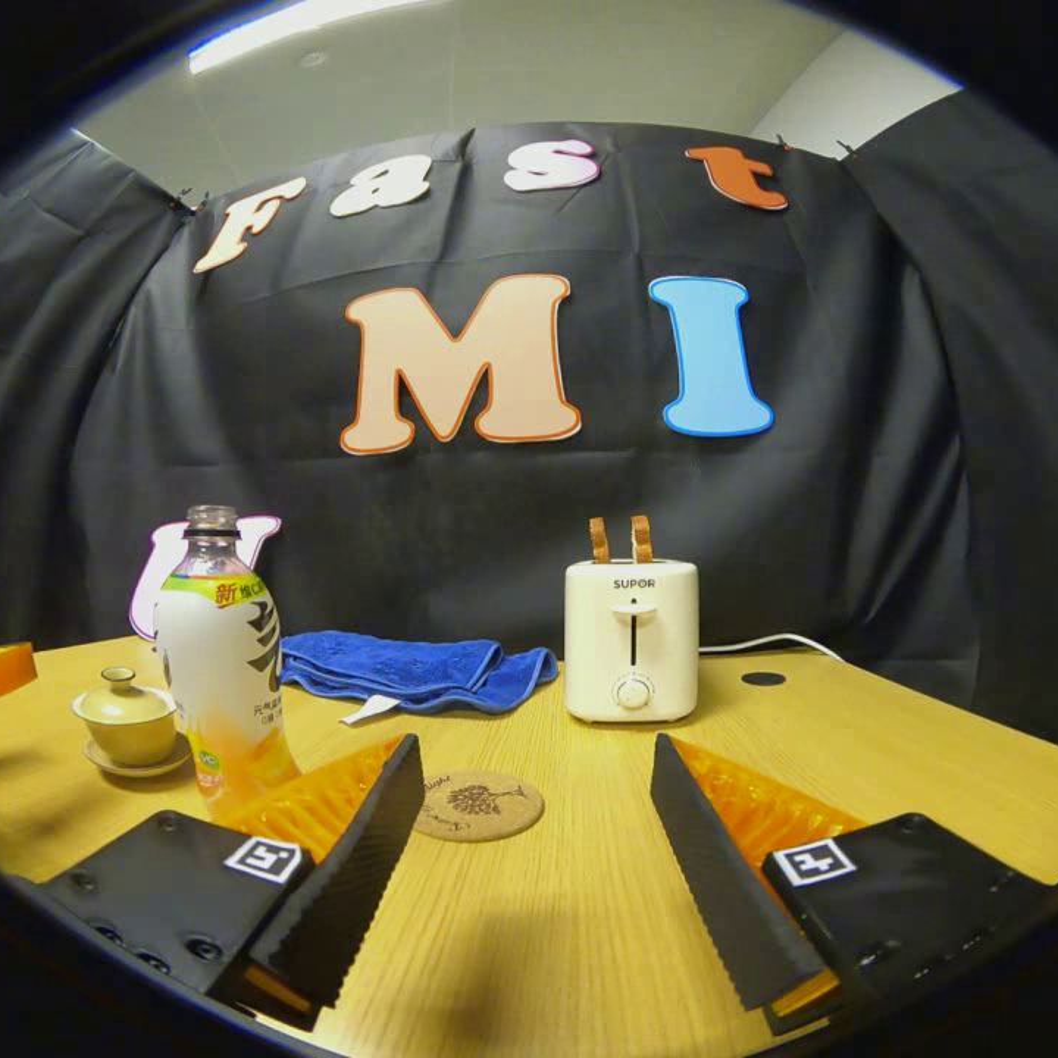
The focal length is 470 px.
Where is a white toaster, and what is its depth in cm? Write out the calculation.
Location: (629, 604)
Edges: (565, 641), (697, 641)
Size in pixels = 697 − 565 = 132 px
Real size ≈ 12.5 cm
Distance = focal length × real size ÷ size in pixels = 470 × 12.5 ÷ 132 = 44.5 cm
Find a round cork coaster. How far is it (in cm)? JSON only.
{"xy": [479, 805], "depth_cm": 27.2}
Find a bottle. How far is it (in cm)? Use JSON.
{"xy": [218, 619], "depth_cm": 17.6}
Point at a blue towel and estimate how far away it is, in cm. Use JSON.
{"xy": [335, 663], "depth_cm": 51.1}
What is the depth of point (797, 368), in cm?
62.1
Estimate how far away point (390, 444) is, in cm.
67.3
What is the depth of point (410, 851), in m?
0.214
